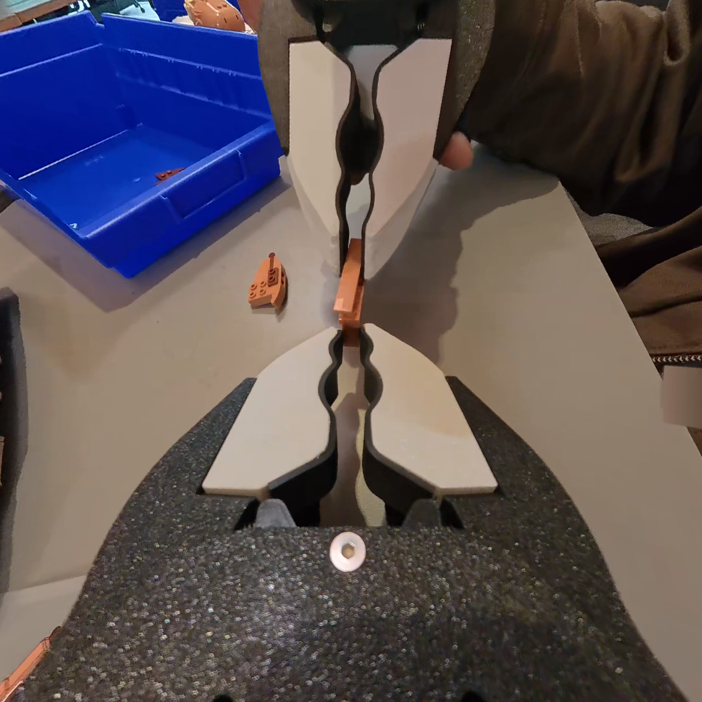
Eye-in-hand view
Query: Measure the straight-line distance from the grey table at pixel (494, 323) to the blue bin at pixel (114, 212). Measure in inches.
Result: About 10.8 in.
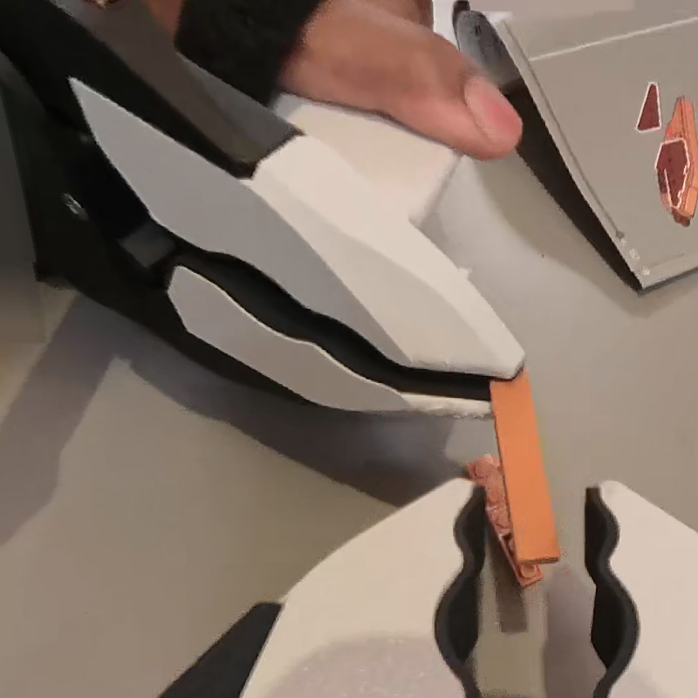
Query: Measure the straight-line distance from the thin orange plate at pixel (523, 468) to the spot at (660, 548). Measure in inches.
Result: About 1.4 in.
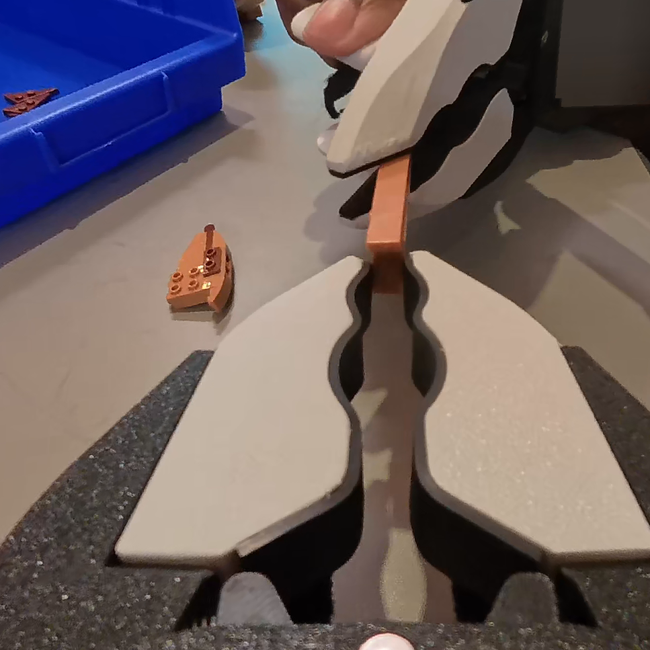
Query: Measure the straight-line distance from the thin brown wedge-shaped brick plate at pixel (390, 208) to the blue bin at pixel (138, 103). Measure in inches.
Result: About 8.7 in.
